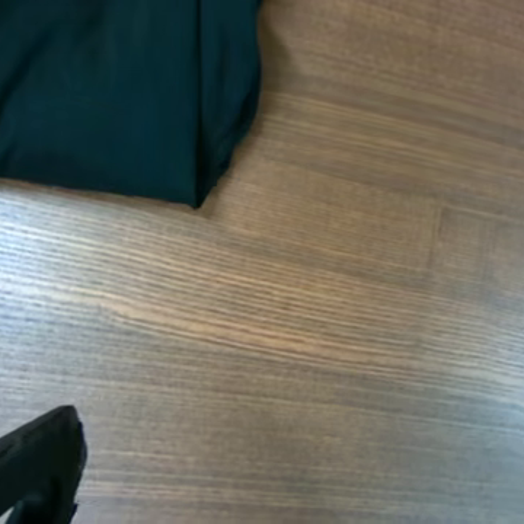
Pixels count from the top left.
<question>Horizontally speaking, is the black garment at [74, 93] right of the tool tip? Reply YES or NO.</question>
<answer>NO</answer>
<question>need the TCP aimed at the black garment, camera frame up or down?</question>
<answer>up</answer>
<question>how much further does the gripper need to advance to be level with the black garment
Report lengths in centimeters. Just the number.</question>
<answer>13.0</answer>
